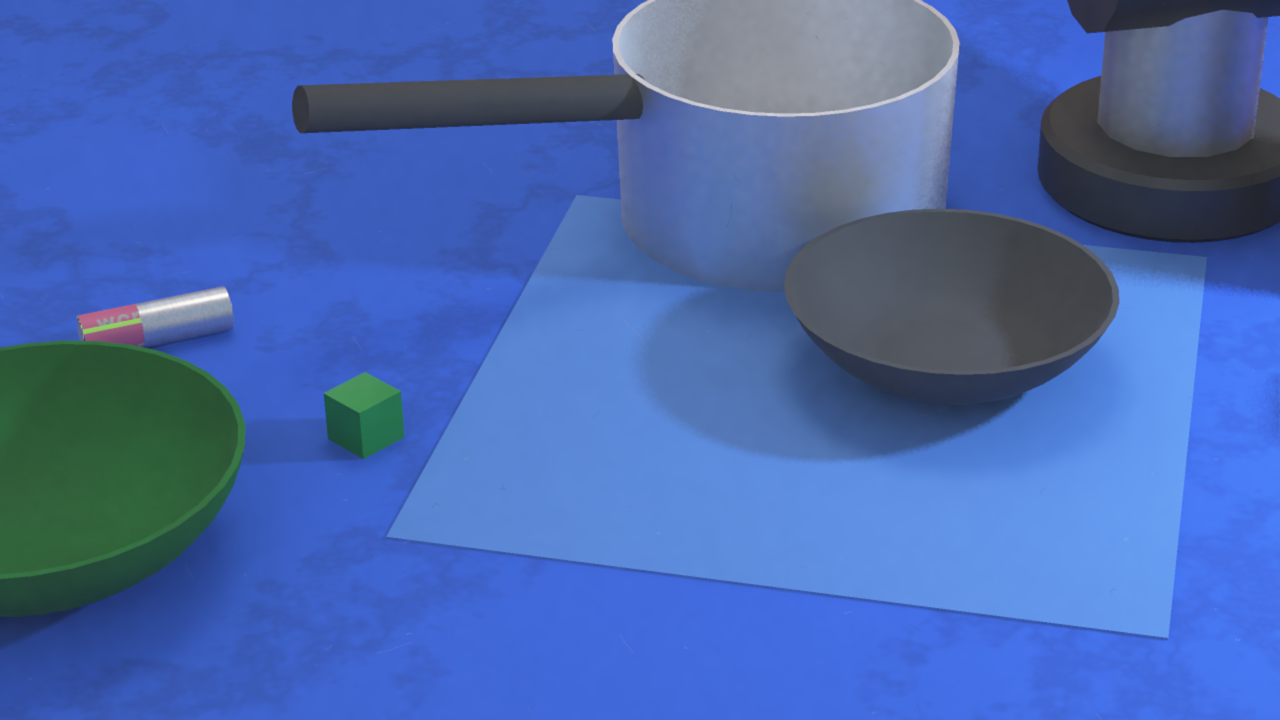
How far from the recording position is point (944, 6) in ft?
4.969

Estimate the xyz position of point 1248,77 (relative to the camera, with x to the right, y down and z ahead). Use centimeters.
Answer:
(30.1, -14.0, 125.3)

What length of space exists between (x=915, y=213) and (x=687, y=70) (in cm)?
17.8

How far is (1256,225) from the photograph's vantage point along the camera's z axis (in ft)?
4.137

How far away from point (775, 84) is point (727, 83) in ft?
0.086

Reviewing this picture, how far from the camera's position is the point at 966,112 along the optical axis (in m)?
1.391

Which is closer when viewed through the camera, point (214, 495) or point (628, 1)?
point (214, 495)

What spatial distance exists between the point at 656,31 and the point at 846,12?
0.332 ft

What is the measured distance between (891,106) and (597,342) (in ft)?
0.578

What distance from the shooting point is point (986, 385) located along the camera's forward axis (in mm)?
1090

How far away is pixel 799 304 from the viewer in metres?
1.149

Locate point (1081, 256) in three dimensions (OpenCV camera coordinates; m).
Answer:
(0.204, -0.048, 1.173)

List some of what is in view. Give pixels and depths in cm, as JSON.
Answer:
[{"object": "pot", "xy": [717, 161], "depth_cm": 119.4}, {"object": "battery", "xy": [160, 319], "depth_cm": 118.0}]

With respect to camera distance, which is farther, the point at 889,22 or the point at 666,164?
the point at 889,22

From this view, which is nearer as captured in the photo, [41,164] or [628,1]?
[41,164]

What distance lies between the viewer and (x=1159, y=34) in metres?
1.236

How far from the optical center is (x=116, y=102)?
1419mm

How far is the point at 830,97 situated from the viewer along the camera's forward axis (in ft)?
4.407
